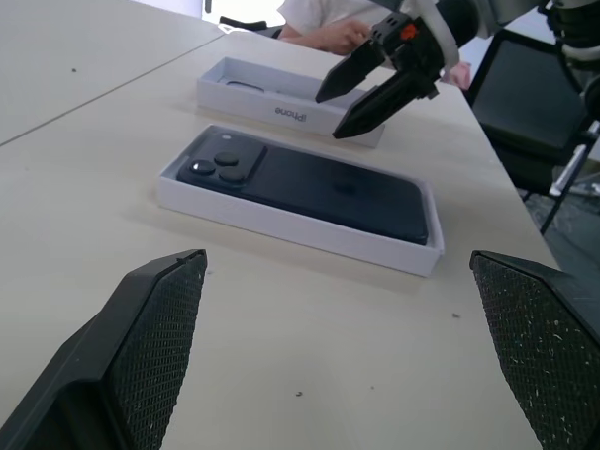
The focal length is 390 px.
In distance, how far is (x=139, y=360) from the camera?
65 mm

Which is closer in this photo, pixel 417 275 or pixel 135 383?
pixel 135 383

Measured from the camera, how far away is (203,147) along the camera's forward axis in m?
0.26

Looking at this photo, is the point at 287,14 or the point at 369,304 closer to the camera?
the point at 369,304

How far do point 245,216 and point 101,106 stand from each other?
7.55 inches

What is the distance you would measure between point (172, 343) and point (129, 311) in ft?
0.05

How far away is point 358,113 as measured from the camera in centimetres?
31.8

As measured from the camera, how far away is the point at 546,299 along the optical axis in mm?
71

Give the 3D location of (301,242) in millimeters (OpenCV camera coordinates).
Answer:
(1, 11, 234)

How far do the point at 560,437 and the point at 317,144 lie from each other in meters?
0.31

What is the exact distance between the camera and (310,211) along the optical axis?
229 mm

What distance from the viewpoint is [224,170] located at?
0.775ft

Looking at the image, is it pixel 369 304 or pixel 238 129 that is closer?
pixel 369 304

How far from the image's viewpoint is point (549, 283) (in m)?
0.07

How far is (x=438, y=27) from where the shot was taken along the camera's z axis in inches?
10.96

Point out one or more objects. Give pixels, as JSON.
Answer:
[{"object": "black chair", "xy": [522, 98]}]

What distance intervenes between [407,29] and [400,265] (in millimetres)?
176

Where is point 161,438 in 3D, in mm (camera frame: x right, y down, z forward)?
(-26, 40, 73)
